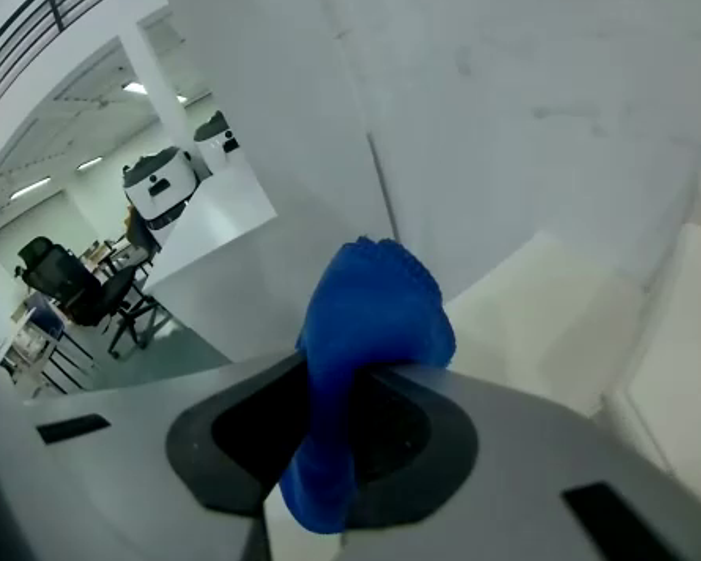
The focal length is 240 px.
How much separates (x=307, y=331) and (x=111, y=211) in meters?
5.10

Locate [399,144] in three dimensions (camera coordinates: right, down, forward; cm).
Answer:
(9.2, -23.8, 37.7)

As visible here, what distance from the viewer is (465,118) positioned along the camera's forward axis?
0.22 m

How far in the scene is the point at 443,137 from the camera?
0.28 metres

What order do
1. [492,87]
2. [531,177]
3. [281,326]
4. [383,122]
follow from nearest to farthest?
[492,87] → [531,177] → [383,122] → [281,326]

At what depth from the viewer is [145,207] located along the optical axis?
1368 mm

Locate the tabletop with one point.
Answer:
(555, 311)

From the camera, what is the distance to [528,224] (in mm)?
231

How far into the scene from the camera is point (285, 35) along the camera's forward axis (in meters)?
0.26

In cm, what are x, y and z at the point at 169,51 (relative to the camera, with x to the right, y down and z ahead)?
(-285.7, -357.2, 204.1)

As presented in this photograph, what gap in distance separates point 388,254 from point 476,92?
0.22 m

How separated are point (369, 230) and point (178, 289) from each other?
0.48 m

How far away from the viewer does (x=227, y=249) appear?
46.4 centimetres

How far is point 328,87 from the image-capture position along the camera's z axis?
0.34 m

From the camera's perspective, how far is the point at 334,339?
9.8cm

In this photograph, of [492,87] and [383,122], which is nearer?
[492,87]

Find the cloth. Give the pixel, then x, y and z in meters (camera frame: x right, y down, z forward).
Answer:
(359,358), at (0.004, 0.032, 0.099)

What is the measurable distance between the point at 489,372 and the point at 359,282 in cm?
13.1

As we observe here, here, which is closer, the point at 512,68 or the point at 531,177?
the point at 512,68
